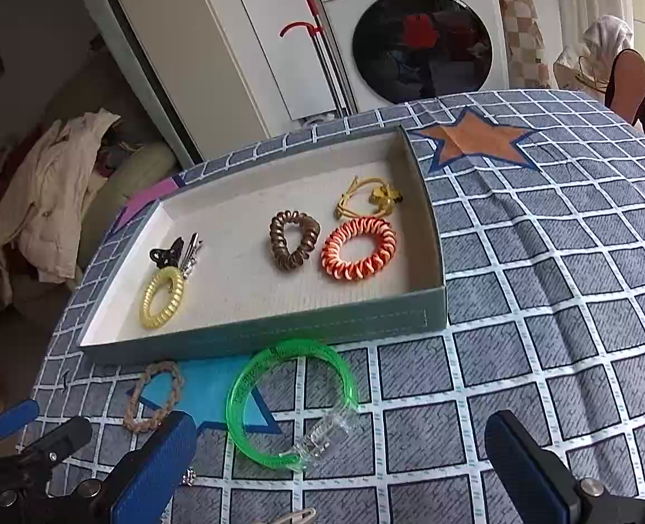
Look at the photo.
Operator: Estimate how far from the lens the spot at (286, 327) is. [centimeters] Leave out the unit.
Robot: 18.8
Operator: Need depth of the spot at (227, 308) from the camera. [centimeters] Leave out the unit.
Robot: 25.0
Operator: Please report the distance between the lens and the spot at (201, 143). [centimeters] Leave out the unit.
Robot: 110.1
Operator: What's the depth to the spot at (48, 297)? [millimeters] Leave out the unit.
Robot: 1011
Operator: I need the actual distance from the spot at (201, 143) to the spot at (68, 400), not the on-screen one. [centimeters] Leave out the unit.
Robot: 102.5
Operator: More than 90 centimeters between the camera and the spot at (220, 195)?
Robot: No.
